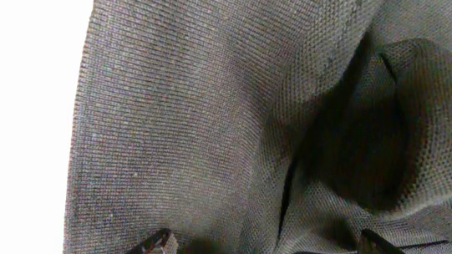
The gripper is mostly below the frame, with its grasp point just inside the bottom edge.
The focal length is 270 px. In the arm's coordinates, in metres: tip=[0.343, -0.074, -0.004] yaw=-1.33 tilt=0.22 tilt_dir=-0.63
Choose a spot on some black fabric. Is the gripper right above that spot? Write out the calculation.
Black fabric: at (232, 94)
Going straight down, the gripper lands at: (261, 229)
Error right in the picture ≈ -0.008 m
Error up in the picture ≈ 0.049 m
Picture right, in the arm's axes = (cos(yaw), sin(yaw)) = (cos(-1.33), sin(-1.33)) = (0.238, -0.971)
Picture up, in the arm's axes = (-sin(yaw), cos(yaw)) = (0.971, 0.238)
Move = error right × picture right + error up × picture up = -0.008 × (0.238, -0.971) + 0.049 × (0.971, 0.238) = (0.046, 0.019) m
Goal = tip + move = (0.343, -0.074) + (0.046, 0.019) = (0.389, -0.055) m
Distance to move = √(0.046² + 0.019²) = 0.050 m
Lined up (within 0.02 m)? 0.050 ≥ 0.02, so no
